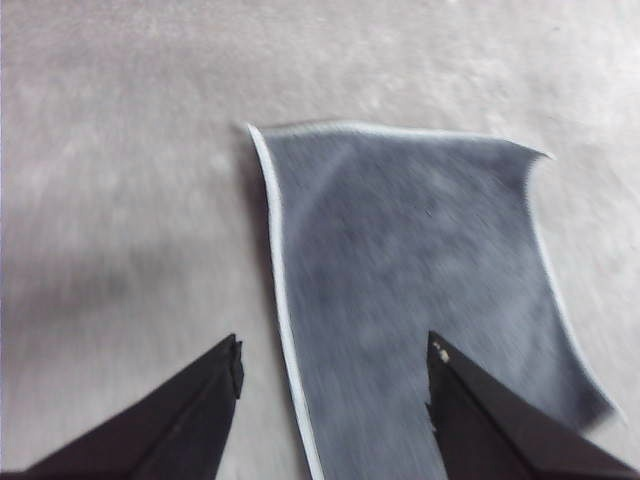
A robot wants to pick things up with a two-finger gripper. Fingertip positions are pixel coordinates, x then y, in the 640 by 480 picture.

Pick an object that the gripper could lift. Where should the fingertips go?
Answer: [[241, 196], [282, 173]]

